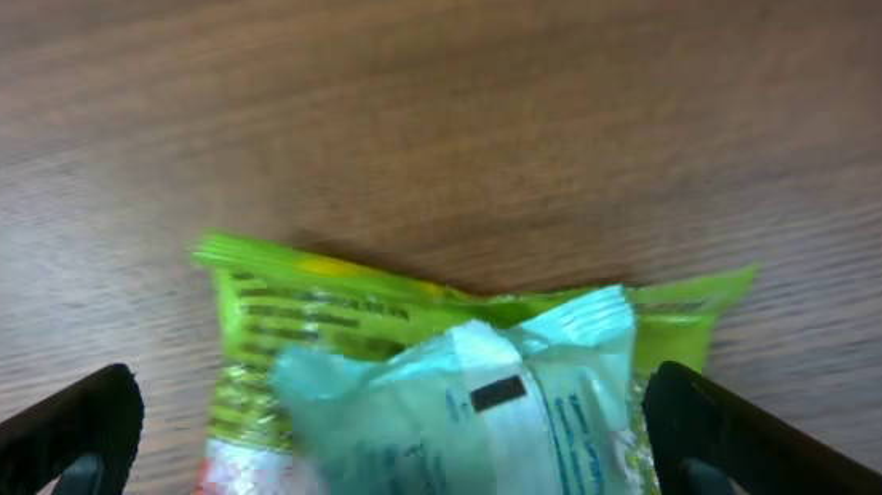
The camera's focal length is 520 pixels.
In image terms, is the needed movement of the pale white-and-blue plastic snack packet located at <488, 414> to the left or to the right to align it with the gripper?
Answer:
left
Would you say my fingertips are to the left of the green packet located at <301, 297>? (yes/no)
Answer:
no
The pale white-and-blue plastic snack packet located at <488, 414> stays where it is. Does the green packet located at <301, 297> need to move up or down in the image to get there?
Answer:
down
